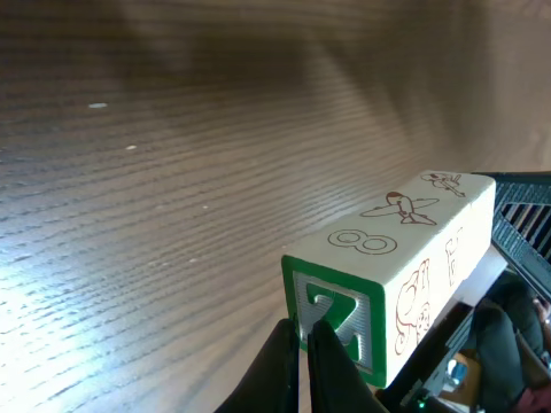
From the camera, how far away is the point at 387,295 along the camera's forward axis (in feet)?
0.277

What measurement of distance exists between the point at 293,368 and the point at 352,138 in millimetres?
185

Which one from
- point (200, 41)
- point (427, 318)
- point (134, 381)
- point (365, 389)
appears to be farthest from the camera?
point (134, 381)

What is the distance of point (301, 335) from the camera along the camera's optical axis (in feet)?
0.325

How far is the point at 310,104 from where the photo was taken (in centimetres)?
19.8

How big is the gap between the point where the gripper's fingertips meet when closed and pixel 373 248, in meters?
0.030

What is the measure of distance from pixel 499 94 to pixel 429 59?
20.2 cm

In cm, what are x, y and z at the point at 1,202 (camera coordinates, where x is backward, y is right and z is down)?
(-11.7, -8.1, -0.1)

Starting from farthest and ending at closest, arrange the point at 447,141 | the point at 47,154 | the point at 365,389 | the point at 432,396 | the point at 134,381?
1. the point at 432,396
2. the point at 447,141
3. the point at 134,381
4. the point at 47,154
5. the point at 365,389

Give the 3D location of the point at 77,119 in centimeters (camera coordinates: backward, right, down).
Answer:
(-12.4, -6.3, -2.8)

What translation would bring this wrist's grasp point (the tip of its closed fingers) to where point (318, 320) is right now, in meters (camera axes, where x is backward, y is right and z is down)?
(0.002, 0.004, -0.005)

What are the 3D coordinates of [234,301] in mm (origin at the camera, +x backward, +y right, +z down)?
(-198, -21, 50)

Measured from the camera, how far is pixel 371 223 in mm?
108

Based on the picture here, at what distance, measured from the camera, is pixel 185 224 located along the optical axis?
0.164 m

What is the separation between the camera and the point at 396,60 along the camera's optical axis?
9.60 inches

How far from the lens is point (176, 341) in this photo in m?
0.178

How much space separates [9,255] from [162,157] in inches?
2.29

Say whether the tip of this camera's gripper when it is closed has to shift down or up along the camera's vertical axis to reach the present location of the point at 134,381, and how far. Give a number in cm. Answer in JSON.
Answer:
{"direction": "down", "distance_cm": 4.3}

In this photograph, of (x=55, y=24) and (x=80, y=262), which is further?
(x=80, y=262)

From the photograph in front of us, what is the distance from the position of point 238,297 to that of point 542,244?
5.72 inches

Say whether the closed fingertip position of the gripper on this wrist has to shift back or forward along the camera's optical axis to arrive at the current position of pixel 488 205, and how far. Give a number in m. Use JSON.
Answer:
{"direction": "forward", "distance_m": 0.031}

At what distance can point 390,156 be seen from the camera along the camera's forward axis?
0.273 meters

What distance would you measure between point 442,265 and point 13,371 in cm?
14.5

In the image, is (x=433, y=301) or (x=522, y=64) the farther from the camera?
(x=522, y=64)

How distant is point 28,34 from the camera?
110mm

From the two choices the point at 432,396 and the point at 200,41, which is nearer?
the point at 200,41
